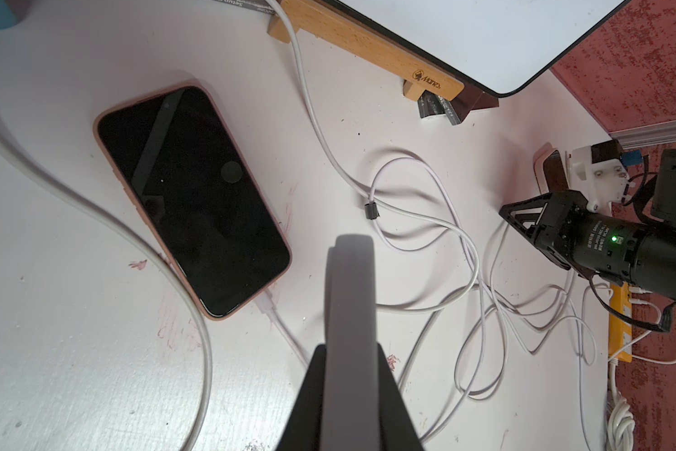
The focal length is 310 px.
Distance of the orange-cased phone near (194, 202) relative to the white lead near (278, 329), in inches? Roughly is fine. In the real scene, the white lead near (278, 329) and the orange-cased phone near (194, 202) are separated by 4 inches, point to point.
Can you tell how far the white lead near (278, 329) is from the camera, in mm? From the lens, the white lead near (278, 329) is about 244 millimetres away.
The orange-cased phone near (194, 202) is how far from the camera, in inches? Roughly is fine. The orange-cased phone near (194, 202) appears at a camera distance of 8 inches.
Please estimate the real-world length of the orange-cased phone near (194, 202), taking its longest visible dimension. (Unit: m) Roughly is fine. The span of the orange-cased phone near (194, 202) along its longest direction is 0.15 metres.
